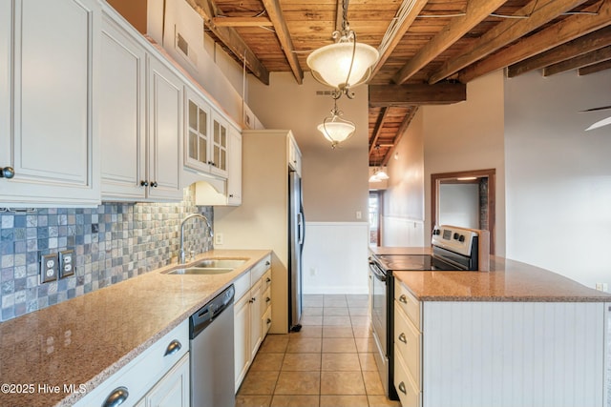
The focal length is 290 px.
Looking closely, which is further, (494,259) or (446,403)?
(494,259)

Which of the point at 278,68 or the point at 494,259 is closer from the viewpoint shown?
the point at 494,259

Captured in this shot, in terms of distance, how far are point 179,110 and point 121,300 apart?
107 cm

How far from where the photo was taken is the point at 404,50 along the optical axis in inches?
147

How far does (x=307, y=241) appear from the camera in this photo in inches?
172

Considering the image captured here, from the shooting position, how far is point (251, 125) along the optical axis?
3.63 meters

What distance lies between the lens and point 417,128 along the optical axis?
5.41 meters

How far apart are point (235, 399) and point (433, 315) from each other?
1419 mm

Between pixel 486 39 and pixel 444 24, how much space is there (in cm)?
57

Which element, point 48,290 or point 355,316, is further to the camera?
point 355,316

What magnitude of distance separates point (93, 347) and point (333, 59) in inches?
68.6

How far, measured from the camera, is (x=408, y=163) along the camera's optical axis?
6.16 metres

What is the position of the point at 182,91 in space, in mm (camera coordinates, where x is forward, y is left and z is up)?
(1758, 742, 682)

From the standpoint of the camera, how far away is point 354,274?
4336mm

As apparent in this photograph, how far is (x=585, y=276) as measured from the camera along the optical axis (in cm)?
390

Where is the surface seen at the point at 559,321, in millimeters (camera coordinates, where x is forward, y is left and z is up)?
(1408, -1233, -574)

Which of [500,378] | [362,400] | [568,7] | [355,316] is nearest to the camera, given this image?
[500,378]

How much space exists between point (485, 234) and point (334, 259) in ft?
8.77

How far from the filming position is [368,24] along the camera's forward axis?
122 inches

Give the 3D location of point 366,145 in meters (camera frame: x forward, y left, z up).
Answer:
(4.39, -0.92, 0.88)

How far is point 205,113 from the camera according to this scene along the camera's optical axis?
211 cm

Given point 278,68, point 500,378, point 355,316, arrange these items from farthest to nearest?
point 278,68 → point 355,316 → point 500,378

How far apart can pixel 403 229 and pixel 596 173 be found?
3.23 m
